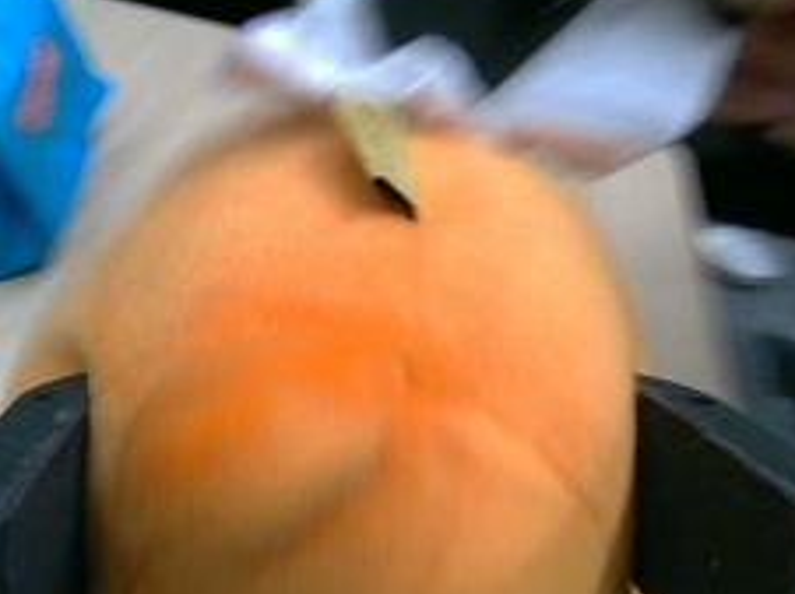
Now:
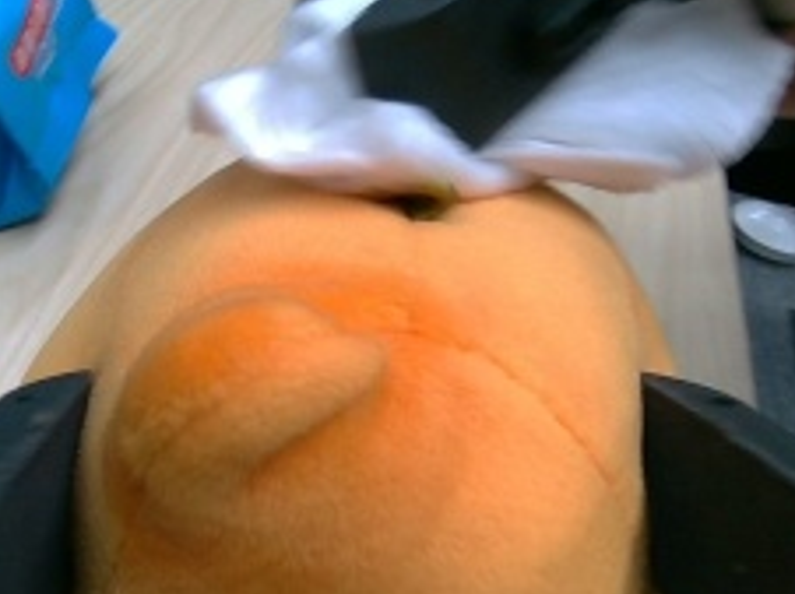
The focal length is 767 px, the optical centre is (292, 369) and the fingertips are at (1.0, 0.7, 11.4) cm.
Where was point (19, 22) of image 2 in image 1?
[23, 81]
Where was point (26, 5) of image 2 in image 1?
[29, 64]
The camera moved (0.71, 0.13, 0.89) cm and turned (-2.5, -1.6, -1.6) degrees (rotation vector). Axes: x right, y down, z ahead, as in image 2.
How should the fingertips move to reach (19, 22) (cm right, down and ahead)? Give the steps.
Same point in image 1: (23, 81)
Lens distortion: small
Without the rotation = (23, 81) rotated by (2.5, 1.6, 1.6) degrees = (51, 38)
Shift in x = 51 - 19 = 32 px
Pixels from centre = 51 - 292 = -241 px
Depth = (focal length * move right - pixels from centre * move ahead) / shift = (767 * 0.71 - (-241) * 0.89) / 32 = (544.57 - (-214.49)) / 32 = 759.06 / 32 = 23.7 cm
Right of the camera = (x - centre x) * depth / focal length = (19 - 292) * 23.7 / 767 = -8.4 cm
Down from the camera = (y - centre y) * depth / focal length = (22 - 369) * 23.7 / 767 = -10.7 cm
Offset = (right, down, depth) - fingertips = (-8.4, -10.7, 23.7) - (1.0, 0.7, 11.4) = (-9.4, -11.4, 12.3) cm
Between the fingers? no
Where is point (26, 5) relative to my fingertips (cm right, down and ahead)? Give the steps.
Same point in image 1: (29, 64)
Lens distortion: small
Without the rotation = (29, 64) rotated by (2.5, 1.6, 1.6) degrees = (57, 20)
Shift in x = 57 - 26 = 31 px
Pixels from centre = 57 - 292 = -235 px
Depth = (focal length * move right - pixels from centre * move ahead) / shift = (767 * 0.71 - (-235) * 0.89) / 31 = (544.57 - (-209.15)) / 31 = 753.72 / 31 = 24.3 cm
Right of the camera: about -8.5 cm
Down from the camera: about -11.7 cm
Offset = (right, down, depth) - fingertips = (-8.5, -11.7, 24.3) - (1.0, 0.7, 11.4) = (-9.5, -12.4, 12.9) cm
Between the fingers? no
